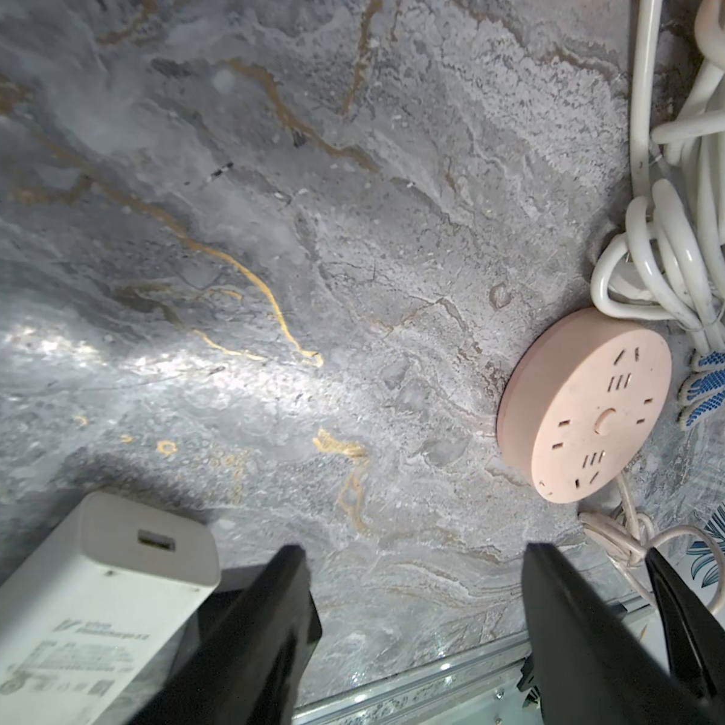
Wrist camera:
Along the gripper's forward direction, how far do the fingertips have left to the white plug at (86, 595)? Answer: 0.5 cm.
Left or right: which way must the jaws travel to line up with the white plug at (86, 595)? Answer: Left.
